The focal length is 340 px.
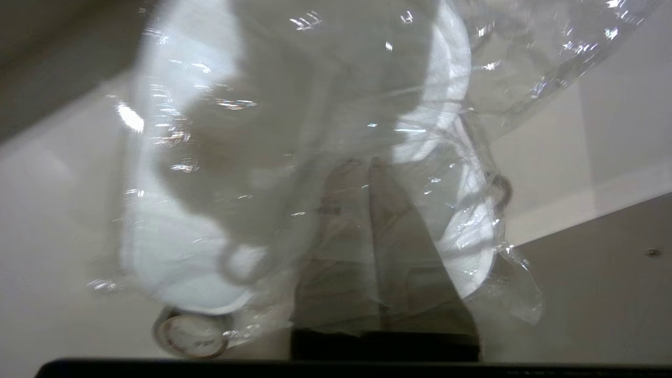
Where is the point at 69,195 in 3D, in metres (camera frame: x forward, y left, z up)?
(0.198, 0.157, -0.003)

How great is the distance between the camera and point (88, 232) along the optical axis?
0.695 ft

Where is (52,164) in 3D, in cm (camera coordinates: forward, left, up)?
(18.7, 15.8, 1.5)

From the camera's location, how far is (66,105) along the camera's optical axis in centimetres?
17.5

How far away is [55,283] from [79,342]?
66 millimetres

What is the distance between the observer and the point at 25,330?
0.843ft

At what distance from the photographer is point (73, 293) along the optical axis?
239 millimetres

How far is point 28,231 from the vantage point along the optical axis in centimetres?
21.0

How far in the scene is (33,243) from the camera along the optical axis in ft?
0.704

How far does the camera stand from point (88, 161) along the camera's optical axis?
188 millimetres

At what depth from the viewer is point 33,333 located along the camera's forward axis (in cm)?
25.9

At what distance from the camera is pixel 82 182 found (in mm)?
194

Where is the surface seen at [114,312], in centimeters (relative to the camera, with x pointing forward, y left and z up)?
(25.0, 16.5, -9.1)

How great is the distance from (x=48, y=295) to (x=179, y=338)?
95 mm

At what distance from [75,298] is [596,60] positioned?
0.362 meters
